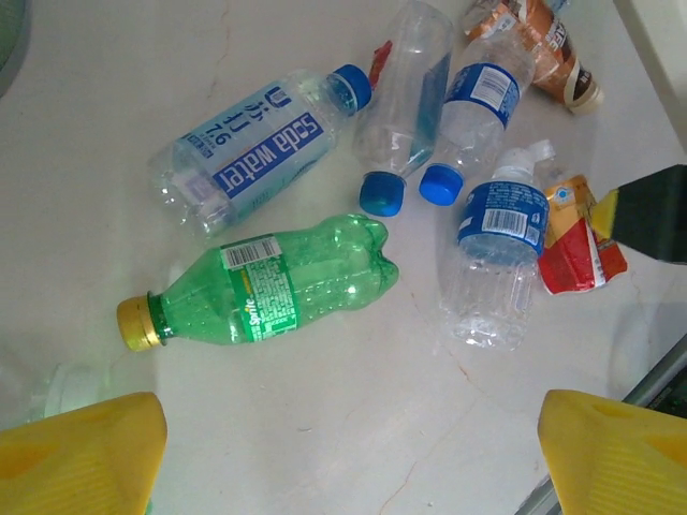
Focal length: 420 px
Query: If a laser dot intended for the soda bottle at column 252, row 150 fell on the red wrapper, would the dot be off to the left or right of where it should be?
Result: right
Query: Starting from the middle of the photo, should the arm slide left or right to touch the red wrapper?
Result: right
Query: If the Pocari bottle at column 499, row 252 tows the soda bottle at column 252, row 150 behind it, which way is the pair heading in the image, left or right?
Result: right
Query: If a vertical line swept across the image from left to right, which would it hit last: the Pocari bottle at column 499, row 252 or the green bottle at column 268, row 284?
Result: the Pocari bottle
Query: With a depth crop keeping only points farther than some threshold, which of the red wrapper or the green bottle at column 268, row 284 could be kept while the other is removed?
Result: the red wrapper
